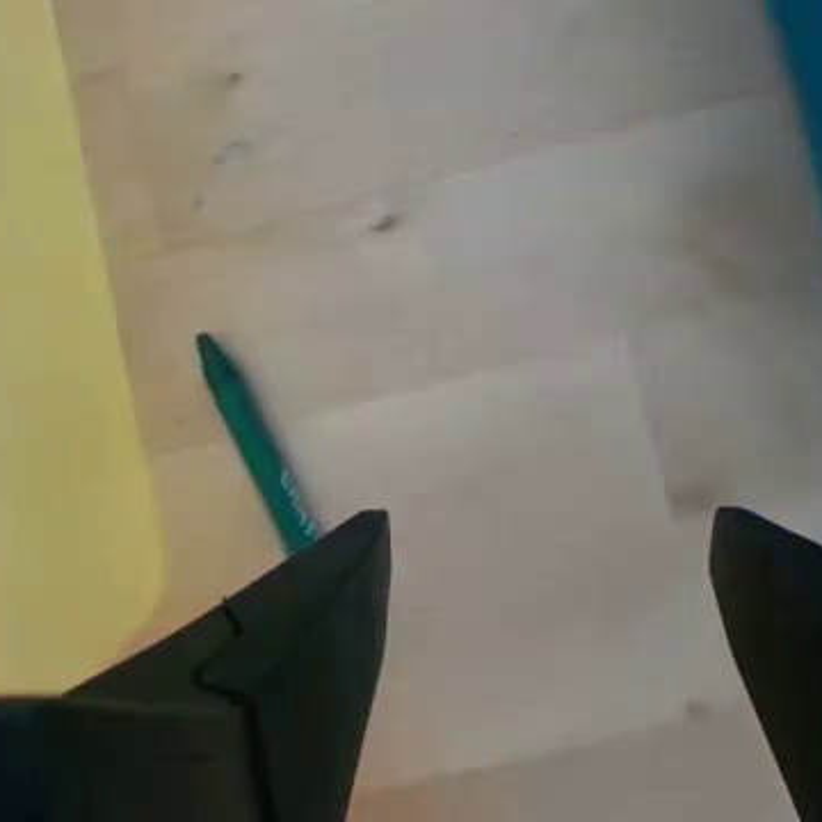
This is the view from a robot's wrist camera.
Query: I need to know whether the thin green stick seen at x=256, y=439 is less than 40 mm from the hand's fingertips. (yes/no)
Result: No.
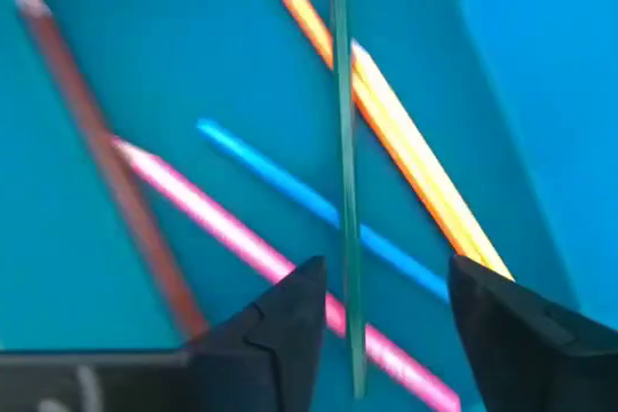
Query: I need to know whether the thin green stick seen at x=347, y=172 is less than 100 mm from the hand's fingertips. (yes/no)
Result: Yes.
